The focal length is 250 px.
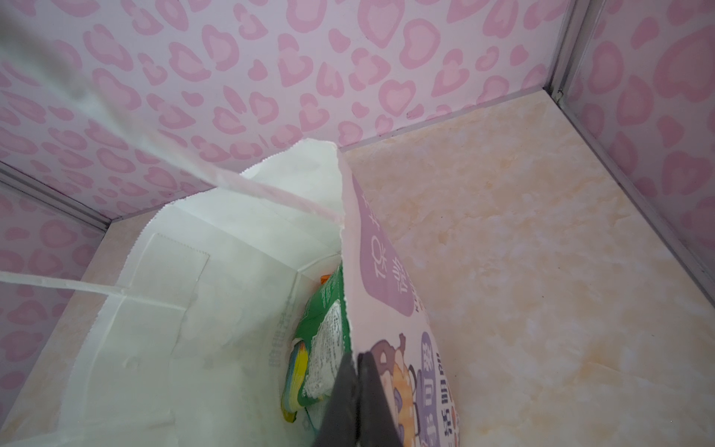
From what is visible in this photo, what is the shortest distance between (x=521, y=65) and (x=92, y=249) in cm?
115.4

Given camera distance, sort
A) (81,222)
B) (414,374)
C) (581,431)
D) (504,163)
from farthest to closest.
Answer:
1. (81,222)
2. (504,163)
3. (581,431)
4. (414,374)

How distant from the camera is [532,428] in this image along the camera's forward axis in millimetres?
253

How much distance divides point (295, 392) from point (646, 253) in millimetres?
425

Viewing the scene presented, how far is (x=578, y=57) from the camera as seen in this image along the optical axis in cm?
42.9

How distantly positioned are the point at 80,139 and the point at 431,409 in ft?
2.629

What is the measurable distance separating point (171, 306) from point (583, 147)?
556 millimetres

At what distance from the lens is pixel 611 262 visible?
11.91 inches

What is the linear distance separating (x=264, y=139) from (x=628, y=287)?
2.090 feet

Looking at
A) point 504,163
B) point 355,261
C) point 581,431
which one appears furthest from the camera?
point 504,163

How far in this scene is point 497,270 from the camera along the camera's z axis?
1.106 feet

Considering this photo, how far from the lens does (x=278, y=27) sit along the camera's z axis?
1.319ft

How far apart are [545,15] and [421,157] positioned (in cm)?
27.9

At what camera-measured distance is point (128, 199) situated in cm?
69.0

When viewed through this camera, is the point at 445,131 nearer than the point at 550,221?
No

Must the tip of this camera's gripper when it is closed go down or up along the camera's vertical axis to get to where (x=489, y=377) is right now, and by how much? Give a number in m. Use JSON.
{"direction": "down", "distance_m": 0.112}

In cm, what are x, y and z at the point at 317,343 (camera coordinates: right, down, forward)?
(-3.2, 9.5, 21.4)

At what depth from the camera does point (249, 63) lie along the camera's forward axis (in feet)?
1.453

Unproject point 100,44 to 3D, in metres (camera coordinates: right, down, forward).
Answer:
(-0.419, -0.278, 0.410)

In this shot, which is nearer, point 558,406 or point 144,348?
point 144,348

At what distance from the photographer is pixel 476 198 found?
39.9 centimetres

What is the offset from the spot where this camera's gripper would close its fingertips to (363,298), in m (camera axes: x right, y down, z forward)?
(0.004, -0.023, 0.006)

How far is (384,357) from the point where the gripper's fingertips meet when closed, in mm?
14

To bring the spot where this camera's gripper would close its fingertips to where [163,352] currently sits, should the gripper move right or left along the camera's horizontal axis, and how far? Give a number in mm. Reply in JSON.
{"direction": "left", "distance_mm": 142}

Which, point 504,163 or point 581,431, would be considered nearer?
point 581,431

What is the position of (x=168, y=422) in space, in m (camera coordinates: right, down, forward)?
(-0.135, 0.133, 0.180)

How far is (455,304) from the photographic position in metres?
0.333
